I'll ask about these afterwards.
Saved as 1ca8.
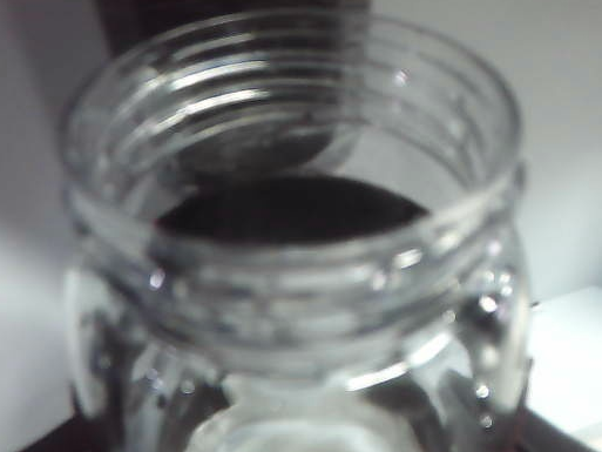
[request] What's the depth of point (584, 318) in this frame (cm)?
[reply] 22.9
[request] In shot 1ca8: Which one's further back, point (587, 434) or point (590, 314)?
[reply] point (590, 314)
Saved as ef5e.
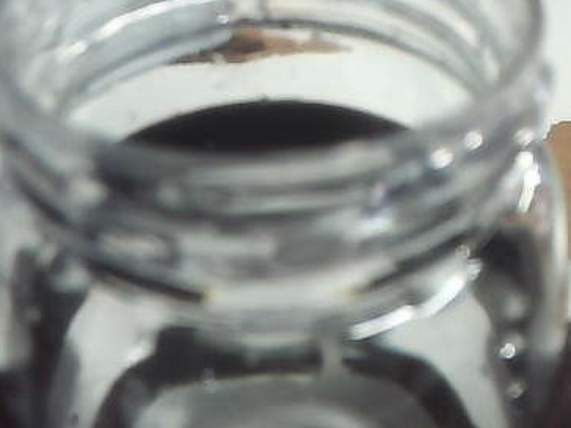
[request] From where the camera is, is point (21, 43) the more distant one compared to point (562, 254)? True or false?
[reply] True
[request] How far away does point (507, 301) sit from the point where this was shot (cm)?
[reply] 21.0
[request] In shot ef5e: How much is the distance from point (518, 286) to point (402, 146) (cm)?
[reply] 6.4
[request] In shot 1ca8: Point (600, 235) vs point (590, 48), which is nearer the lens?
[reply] point (590, 48)
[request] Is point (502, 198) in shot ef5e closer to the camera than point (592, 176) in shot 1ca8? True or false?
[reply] False
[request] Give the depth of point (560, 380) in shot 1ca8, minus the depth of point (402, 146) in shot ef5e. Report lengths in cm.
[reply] -4.0
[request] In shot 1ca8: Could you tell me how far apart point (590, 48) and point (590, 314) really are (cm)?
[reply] 11.8
